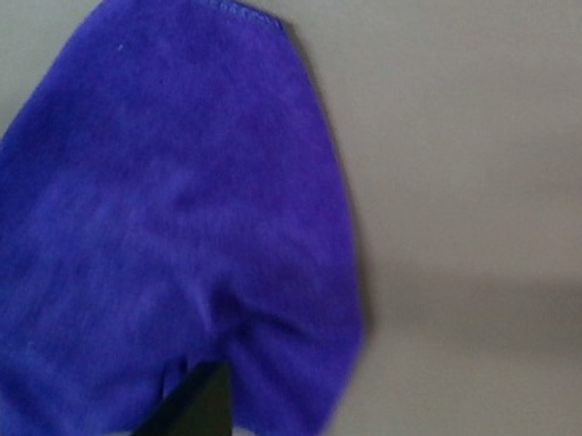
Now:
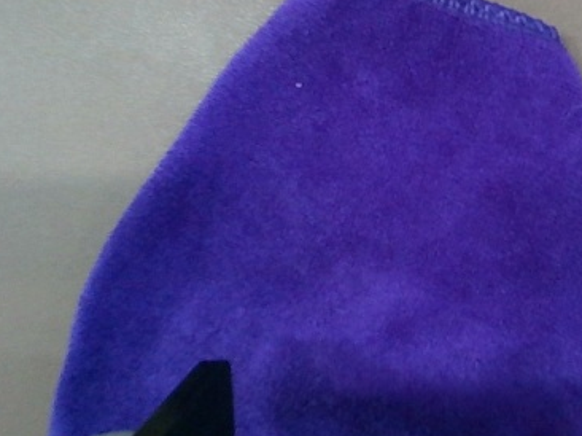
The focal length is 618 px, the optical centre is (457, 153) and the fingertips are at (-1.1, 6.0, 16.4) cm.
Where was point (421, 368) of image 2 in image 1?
[198, 223]
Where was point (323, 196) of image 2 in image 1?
[142, 117]
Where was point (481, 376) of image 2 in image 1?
[234, 229]
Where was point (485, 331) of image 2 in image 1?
[239, 203]
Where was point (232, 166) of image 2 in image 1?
[82, 95]
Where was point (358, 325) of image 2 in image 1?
[162, 196]
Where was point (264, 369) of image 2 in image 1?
[102, 220]
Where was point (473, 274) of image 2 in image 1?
[233, 168]
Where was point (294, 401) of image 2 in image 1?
[120, 239]
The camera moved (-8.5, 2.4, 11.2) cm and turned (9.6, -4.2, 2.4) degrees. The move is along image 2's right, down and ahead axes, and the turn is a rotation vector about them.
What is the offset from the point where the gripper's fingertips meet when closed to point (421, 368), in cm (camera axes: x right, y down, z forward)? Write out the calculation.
In image 1: (198, 223)
Lens distortion: small
Corrected for the turn = (198, 223) rotated by (-9.6, 4.2, -2.4) degrees = (247, 338)
Parallax in x = 247 - 421 = -174 px
Pixels from centre = 247 - 457 = -210 px
Depth = (focal length · move right - pixels from centre · move ahead) / parallax = (618 · (-8.5) - (-210) · 11.2) / (-174) = (-5253 - (-2352)) / (-174) = -2901 / (-174) = 16.7 cm
Right of the camera = (x - centre x) · depth / focal length = (421 - 457) · 16.7 / 618 = -1.0 cm
Down from the camera = (y - centre y) · depth / focal length = (368 - 153) · 16.7 / 618 = 5.8 cm
From the fingertips = (right, down, depth) - fingertips = (-1.0, 5.8, 16.7) - (-1.1, 6.0, 16.4) = (0.1, -0.2, 0.3) cm
Would closing now pinch that exact spot? yes
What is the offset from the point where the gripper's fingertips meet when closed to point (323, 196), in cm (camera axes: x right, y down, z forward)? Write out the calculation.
In image 1: (142, 117)
Lens distortion: small
Corrected for the turn = (142, 117) rotated by (-9.6, 4.2, -2.4) degrees = (196, 232)
Parallax in x = 196 - 323 = -127 px
Pixels from centre = 196 - 457 = -261 px
Depth = (focal length · move right - pixels from centre · move ahead) / parallax = (618 · (-8.5) - (-261) · 11.2) / (-127) = (-5253 - (-2923.2)) / (-127) = -2329.8 / (-127) = 18.3 cm
Right of the camera = (x - centre x) · depth / focal length = (323 - 457) · 18.3 / 618 = -4.0 cm
Down from the camera = (y - centre y) · depth / focal length = (196 - 153) · 18.3 / 618 = 1.3 cm
From the fingertips = (right, down, depth) - fingertips = (-4.0, 1.3, 18.3) - (-1.1, 6.0, 16.4) = (-2.9, -4.7, 1.9) cm
Would closing now pinch that exact spot? no
